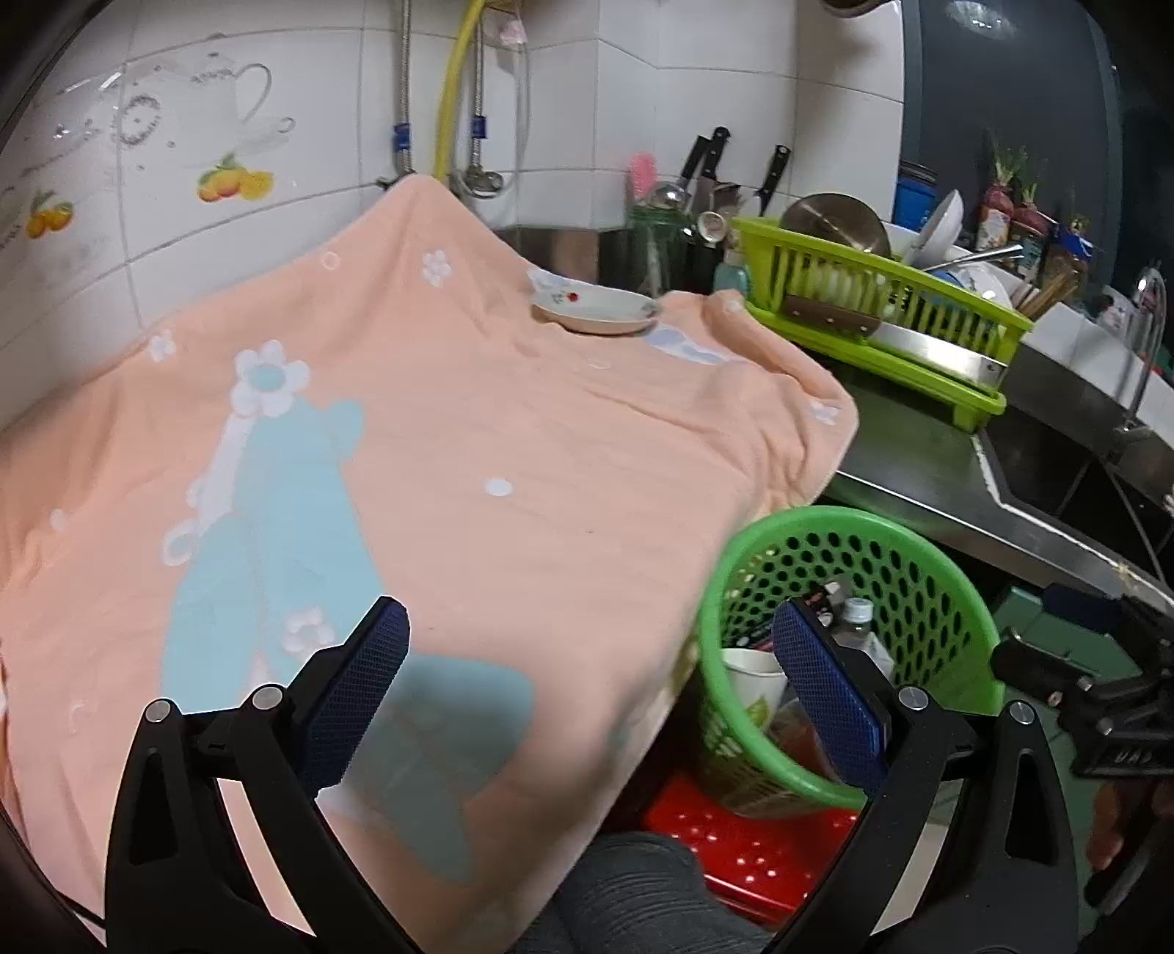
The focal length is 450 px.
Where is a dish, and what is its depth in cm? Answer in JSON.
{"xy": [613, 306], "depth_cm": 64.3}
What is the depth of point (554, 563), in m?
0.269
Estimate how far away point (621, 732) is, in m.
0.230
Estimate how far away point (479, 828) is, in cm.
14.5
